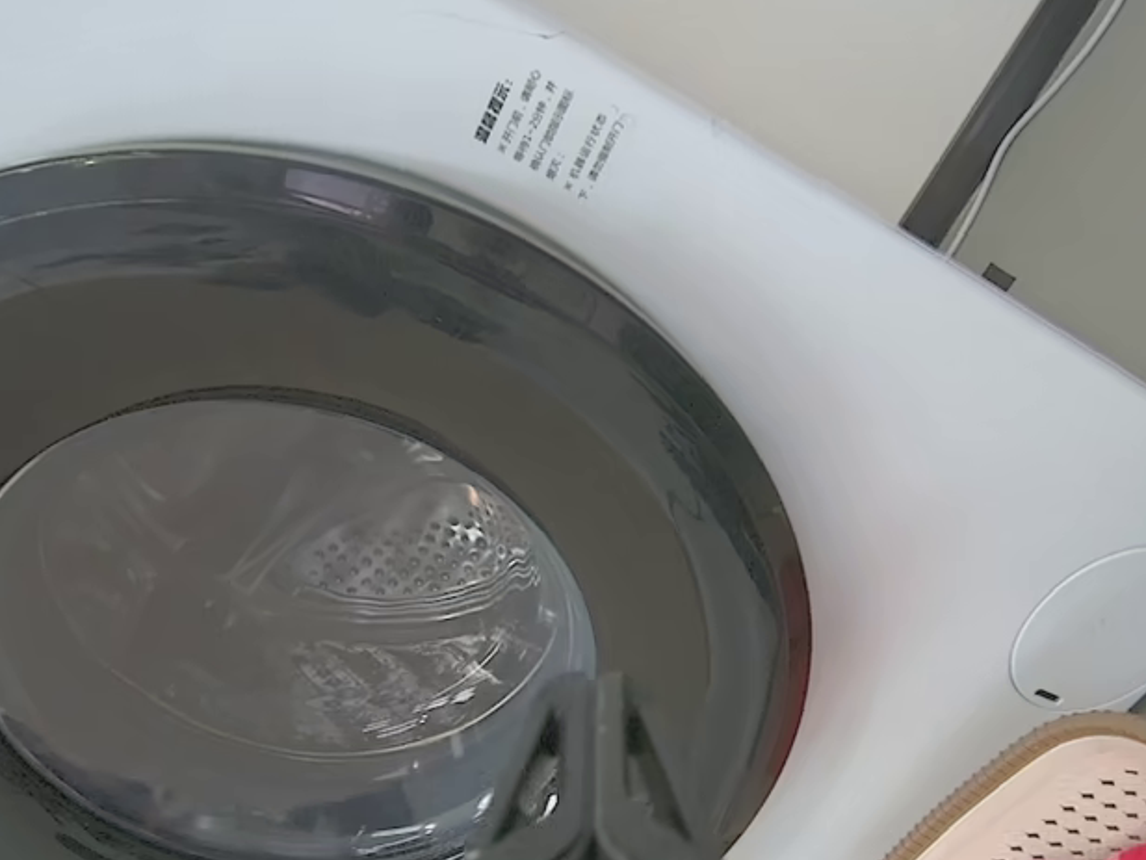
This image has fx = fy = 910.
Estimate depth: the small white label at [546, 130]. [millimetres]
Looks like 285 millimetres.
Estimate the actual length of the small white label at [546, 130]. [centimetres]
Looks like 4.3 centimetres.
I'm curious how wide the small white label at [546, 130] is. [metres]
Looks like 0.028 metres.
